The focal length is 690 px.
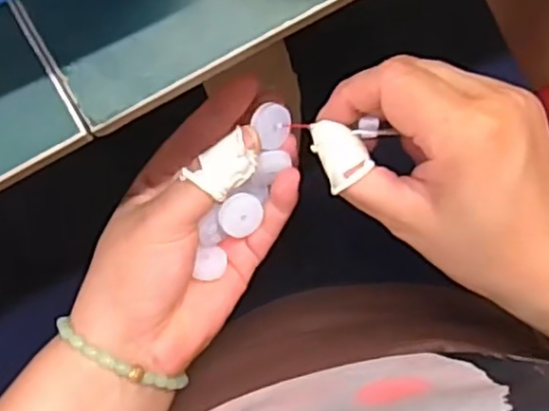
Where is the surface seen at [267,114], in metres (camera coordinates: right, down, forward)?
(-0.003, -0.041, 0.308)

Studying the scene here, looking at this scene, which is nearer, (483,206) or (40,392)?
(483,206)

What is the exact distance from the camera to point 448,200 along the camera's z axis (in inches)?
10.85

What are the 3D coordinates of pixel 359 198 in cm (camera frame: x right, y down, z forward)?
(3.6, -0.3, 29.8)

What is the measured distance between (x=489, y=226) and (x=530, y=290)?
0.037 m

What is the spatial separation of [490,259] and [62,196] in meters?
0.291

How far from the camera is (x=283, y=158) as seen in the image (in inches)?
12.54

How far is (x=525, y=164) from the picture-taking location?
269 mm

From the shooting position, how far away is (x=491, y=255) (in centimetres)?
28.2

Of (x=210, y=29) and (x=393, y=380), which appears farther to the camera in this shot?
(x=393, y=380)

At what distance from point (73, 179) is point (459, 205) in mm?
281

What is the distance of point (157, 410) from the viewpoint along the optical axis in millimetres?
318

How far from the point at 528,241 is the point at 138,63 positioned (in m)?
0.166

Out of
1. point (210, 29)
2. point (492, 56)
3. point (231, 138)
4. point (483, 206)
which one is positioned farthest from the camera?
point (492, 56)

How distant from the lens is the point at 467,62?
0.510 m

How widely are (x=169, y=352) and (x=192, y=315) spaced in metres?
0.020

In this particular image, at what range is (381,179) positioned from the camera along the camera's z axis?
0.964ft

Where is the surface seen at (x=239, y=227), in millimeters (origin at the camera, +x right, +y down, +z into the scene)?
(-17, 10, 325)

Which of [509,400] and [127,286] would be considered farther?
[127,286]

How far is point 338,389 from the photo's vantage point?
284mm

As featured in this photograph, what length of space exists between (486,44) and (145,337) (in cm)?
34.4

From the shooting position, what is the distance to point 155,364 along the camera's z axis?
31.3 cm

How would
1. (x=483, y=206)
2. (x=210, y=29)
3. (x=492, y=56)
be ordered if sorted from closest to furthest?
(x=210, y=29) < (x=483, y=206) < (x=492, y=56)
